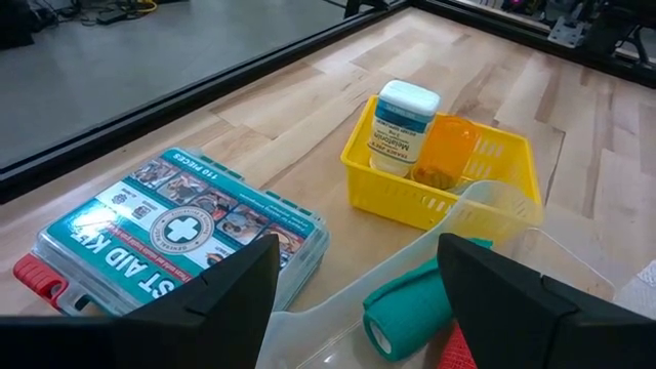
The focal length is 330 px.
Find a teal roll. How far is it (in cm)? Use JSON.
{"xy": [406, 317], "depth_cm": 19.7}
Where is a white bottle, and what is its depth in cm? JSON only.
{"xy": [406, 107], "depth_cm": 26.3}
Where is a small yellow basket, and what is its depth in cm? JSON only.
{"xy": [406, 201], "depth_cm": 26.0}
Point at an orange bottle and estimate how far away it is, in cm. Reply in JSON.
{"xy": [449, 144], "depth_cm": 29.6}
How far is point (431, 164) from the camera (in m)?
0.310
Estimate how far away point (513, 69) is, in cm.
54.9
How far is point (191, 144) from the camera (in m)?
0.321
